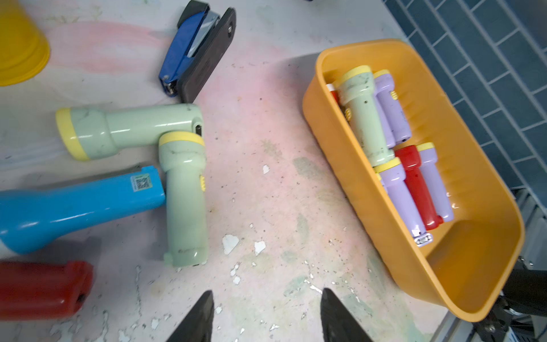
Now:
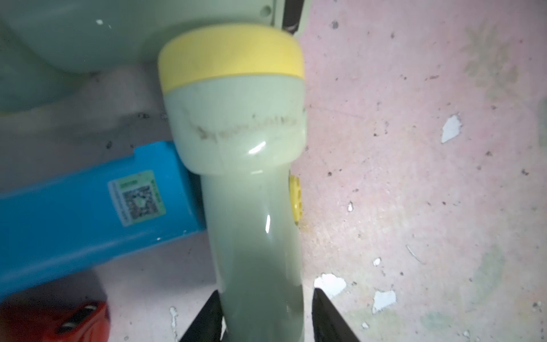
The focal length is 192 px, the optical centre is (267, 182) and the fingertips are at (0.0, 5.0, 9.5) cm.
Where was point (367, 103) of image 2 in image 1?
[232, 161]
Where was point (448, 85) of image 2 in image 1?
[260, 155]
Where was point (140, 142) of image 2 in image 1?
[144, 166]
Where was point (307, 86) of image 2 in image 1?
[207, 155]
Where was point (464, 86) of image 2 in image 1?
[265, 156]
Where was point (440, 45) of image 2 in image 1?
[253, 144]
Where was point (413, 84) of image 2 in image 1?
[248, 155]
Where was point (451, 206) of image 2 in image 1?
[275, 197]
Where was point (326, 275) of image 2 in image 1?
[227, 235]
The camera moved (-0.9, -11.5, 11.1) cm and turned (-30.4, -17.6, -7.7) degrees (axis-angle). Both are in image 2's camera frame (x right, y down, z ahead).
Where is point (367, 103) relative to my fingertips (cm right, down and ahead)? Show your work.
In image 1: (232, 161)
Lens distortion: small
Corrected for the turn = (232, 161) rotated by (30.4, 17.6, 7.7) degrees = (304, 38)
Disparity in y = 38 - 103 = -65 px
Pixels from centre = 38 - 182 = -144 px
Depth = (focal length × move down - pixels from centre × move ahead) / disparity = (192 × (-11.5) - (-144) × 11.1) / (-65) = (-2208 - (-1598.4)) / (-65) = -609.6 / (-65) = 9.4 cm
Right of the camera ≈ 4.9 cm
Down from the camera ≈ -3.6 cm
Offset = (right, down, depth) - fingertips = (4.9, -3.6, 9.4) - (0.0, 5.0, 9.5) = (4.9, -8.6, -0.1) cm
Is that point where the fingertips would close? no
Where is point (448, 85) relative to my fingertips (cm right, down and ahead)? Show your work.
In image 1: (260, 155)
Lens distortion: small
Corrected for the turn = (260, 155) rotated by (30.4, 17.6, 7.7) degrees = (342, 28)
Disparity in x = 342 - 448 = -106 px
Pixels from centre = 342 - 267 = 75 px
Depth = (focal length × move right - pixels from centre × move ahead) / disparity = (192 × (-0.9) - 75 × 11.1) / (-106) = (-172.8 - 832.5) / (-106) = -1005.3 / (-106) = 9.5 cm
Right of the camera ≈ 9.0 cm
Down from the camera ≈ -4.5 cm
Offset = (right, down, depth) - fingertips = (9.0, -4.5, 9.5) - (0.0, 5.0, 9.5) = (9.0, -9.5, 0.0) cm
Is that point where the fingertips would close? no
